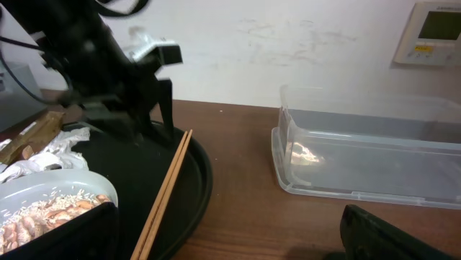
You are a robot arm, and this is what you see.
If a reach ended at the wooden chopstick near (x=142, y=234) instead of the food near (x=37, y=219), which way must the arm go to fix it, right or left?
Left

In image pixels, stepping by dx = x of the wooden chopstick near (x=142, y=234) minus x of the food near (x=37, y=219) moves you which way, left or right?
Right

